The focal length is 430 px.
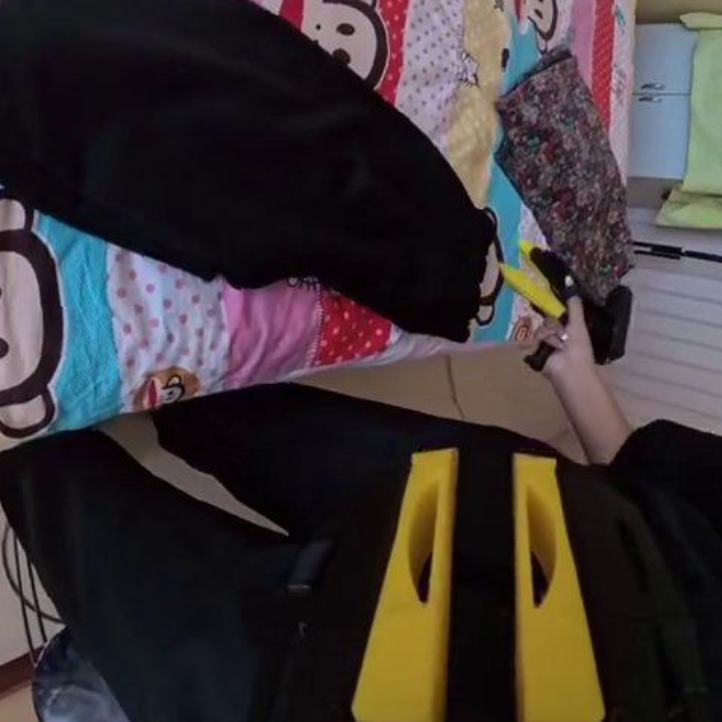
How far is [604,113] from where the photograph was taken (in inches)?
28.89

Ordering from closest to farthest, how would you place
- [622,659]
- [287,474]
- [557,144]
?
1. [622,659]
2. [287,474]
3. [557,144]

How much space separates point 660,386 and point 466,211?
195.8 cm

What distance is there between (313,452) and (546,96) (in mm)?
642

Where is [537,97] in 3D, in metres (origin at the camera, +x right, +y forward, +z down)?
(0.239, 0.588, -0.431)

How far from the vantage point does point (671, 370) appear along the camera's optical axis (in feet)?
5.851

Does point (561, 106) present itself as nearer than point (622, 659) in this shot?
No

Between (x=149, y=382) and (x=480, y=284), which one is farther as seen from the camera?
(x=480, y=284)

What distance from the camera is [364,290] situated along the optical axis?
17.82 inches

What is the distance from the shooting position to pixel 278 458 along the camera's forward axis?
45.9 cm

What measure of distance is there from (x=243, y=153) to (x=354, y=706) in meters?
0.371

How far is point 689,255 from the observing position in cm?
147.0

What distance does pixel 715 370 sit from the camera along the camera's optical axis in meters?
1.574

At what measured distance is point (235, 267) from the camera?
0.352 meters

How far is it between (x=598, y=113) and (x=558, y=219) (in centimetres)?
25.3

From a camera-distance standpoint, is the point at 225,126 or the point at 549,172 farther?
the point at 549,172

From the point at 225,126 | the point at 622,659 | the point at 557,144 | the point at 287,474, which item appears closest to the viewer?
the point at 622,659

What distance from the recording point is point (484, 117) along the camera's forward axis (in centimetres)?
54.9

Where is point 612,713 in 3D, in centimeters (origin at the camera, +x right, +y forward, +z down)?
(3.6, 4.2, 5.3)

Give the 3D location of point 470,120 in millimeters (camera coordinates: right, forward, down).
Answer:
(124, 536, -332)

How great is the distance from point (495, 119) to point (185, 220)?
456 millimetres

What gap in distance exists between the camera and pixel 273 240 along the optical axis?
0.361m

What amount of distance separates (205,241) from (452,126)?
14.22 inches
